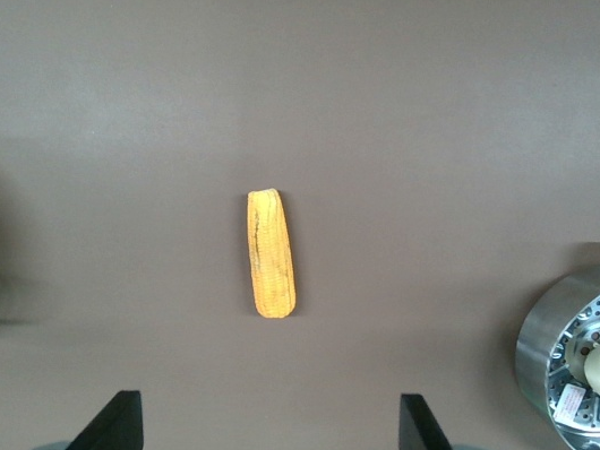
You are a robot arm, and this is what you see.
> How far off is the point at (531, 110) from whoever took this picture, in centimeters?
52.9
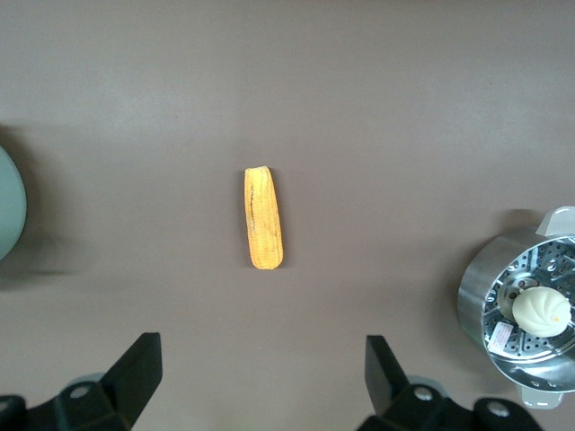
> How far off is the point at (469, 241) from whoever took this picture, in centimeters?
55.4
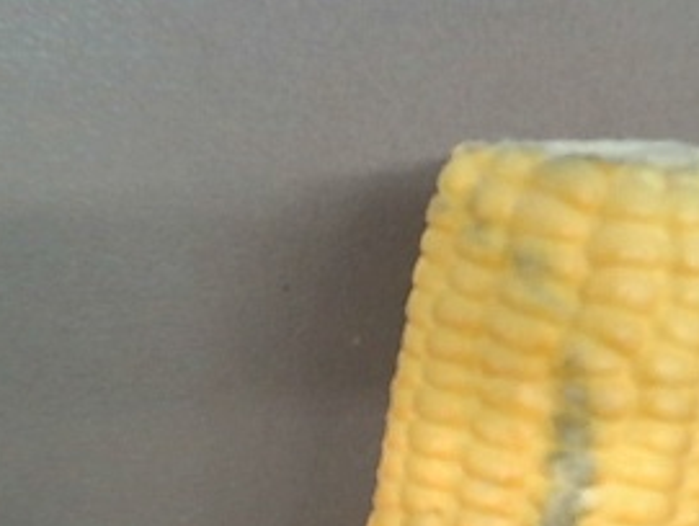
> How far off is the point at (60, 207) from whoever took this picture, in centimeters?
14.8
